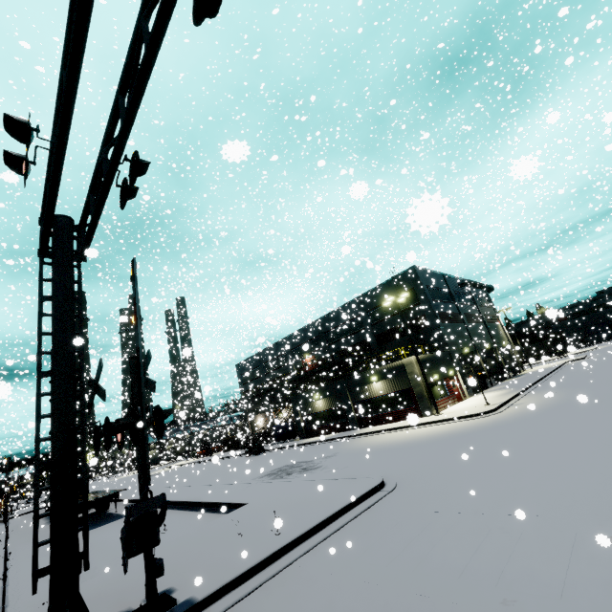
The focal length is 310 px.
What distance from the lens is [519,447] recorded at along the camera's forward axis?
1102 cm

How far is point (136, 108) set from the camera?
4.86 metres

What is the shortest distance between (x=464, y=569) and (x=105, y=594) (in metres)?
8.36

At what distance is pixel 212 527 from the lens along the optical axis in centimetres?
1060

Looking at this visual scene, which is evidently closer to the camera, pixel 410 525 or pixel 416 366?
pixel 410 525

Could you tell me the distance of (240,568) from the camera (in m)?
6.78

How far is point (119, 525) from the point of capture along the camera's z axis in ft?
58.5

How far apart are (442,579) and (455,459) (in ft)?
24.8

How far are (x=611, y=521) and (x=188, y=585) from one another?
8.40 metres

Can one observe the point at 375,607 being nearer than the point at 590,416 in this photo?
Yes

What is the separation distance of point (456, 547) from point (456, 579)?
3.35 ft

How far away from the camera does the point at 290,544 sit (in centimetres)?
757

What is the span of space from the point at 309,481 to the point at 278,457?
14849 mm

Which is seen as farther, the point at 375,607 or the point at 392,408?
the point at 392,408

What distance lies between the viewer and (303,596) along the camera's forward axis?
566 cm

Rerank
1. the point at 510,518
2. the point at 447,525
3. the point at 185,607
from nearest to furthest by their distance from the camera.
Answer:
the point at 185,607
the point at 510,518
the point at 447,525

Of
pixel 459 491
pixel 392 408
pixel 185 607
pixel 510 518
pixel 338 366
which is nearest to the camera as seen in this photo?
pixel 185 607

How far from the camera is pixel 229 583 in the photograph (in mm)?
6418

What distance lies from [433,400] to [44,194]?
83.0ft

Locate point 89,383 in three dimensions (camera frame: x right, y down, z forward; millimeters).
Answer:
(-4966, 1787, 7016)

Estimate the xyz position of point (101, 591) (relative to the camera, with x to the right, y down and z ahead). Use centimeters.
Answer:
(-516, 722, 774)

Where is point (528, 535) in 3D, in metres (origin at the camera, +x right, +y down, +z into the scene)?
(4.10, 4.23, 5.65)

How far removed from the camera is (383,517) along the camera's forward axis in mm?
8164
